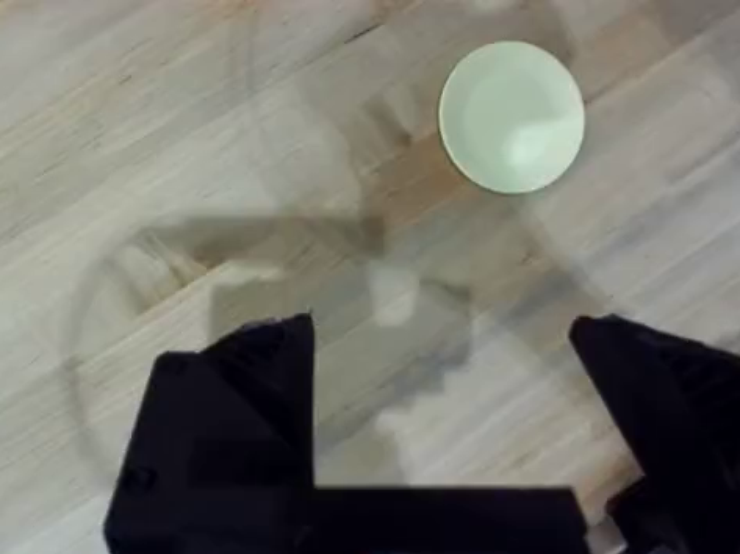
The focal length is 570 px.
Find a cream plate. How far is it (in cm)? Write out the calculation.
Location: (512, 116)
Opposite edges: (510, 41), (510, 193)
Size in pixels = 193 - 41 = 152 px
True size ~ 11.7 cm
Distance from the camera = focal length * true size / size in pixels = 570 * 11.7 / 152 = 43.9 cm
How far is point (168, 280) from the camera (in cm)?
40.9
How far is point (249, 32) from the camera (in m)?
0.415
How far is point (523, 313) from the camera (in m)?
0.441
